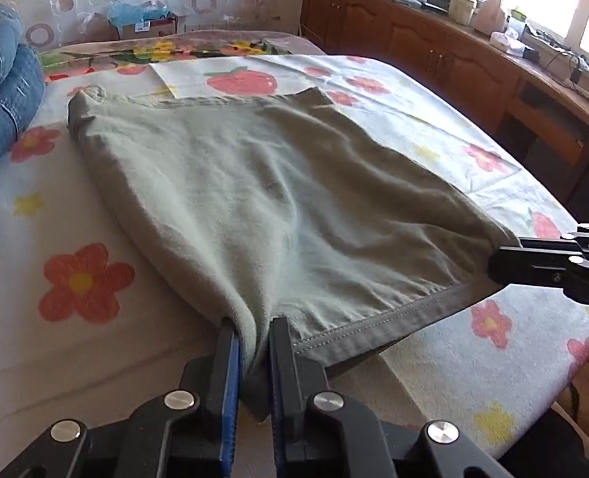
Estimate the distance that separates point (477,11) and point (47,26). [meters]
2.14
Estimate the distance that separates point (377,33) and point (482,12). [meters]
0.55
Estimate the distance that separates point (136,427) and point (429,212). [meters]
0.16
Depth-wise, which is further back, point (429,212) or point (377,33)?
point (377,33)
From this vantage point, how far off is point (482,12), in meters?
1.31
Which sits closer to the camera, point (47,26) or point (136,427), in this frame?
point (136,427)
